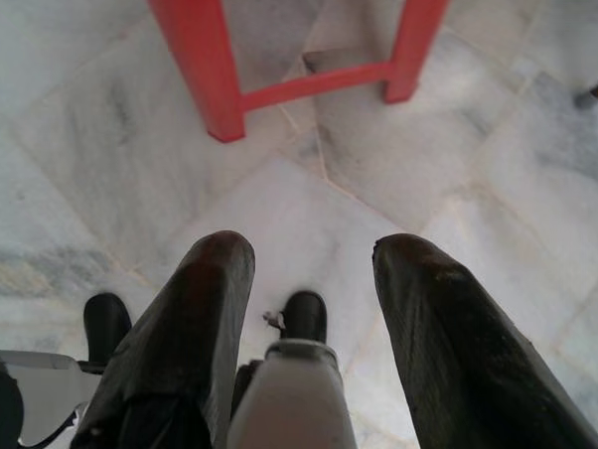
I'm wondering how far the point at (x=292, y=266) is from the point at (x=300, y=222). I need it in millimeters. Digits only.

72

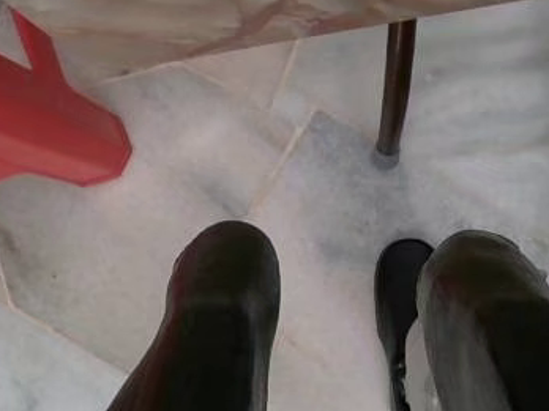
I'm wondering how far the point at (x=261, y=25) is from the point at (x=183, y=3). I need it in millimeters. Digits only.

57

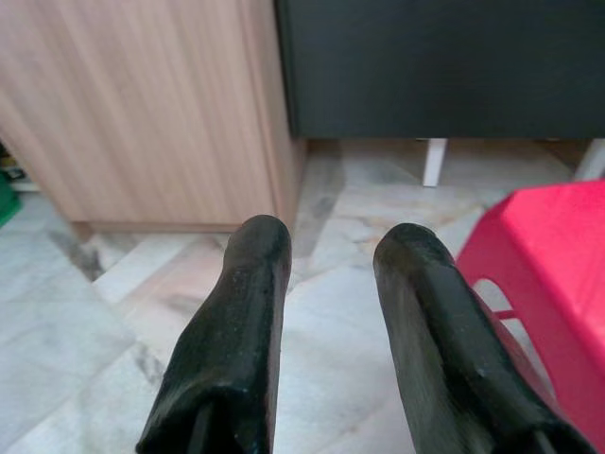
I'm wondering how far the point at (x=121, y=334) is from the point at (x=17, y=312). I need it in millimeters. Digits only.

287

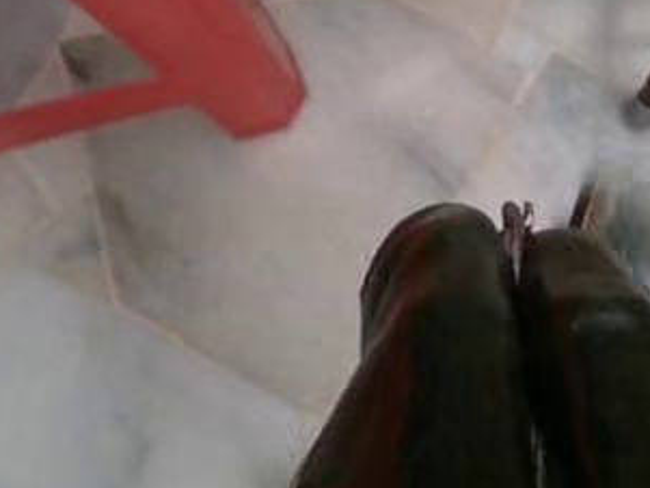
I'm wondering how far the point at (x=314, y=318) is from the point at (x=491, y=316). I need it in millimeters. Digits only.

595

